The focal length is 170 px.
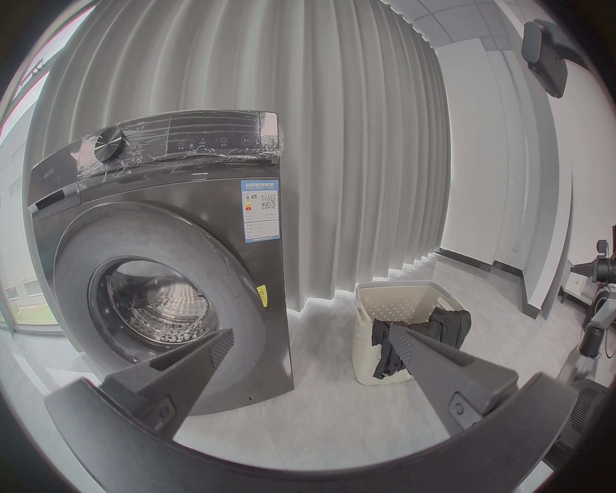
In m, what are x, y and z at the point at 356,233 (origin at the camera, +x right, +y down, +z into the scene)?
(0.305, -0.079, 1.011)

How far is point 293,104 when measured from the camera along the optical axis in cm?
61.6

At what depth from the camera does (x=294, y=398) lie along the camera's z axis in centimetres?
48.6

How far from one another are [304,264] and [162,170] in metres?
0.795

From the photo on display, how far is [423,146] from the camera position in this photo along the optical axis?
1156mm

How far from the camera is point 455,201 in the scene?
158.5 centimetres

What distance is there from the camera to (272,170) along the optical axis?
0.278 m

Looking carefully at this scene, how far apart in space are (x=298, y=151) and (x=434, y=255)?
209.9 centimetres

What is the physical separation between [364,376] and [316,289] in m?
0.609

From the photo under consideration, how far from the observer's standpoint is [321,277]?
3.361ft

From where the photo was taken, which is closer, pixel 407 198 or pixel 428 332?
pixel 428 332

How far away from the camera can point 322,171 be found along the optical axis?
83.1 cm

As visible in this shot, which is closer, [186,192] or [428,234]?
[186,192]

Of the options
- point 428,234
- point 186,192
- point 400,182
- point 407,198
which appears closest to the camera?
point 186,192

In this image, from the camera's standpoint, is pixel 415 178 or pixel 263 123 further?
pixel 415 178

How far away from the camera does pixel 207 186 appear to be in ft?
0.775

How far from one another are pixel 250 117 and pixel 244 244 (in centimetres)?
22.5

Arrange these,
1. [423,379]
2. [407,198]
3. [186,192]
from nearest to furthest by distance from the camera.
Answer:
[423,379], [186,192], [407,198]

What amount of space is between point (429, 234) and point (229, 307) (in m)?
1.990

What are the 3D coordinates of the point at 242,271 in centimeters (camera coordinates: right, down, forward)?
(-11.1, 4.2, 27.2)

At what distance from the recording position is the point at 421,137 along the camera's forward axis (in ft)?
3.703

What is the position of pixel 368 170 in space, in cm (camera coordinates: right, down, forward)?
(38.5, -48.3, 96.6)

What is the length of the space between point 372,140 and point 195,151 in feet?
3.453
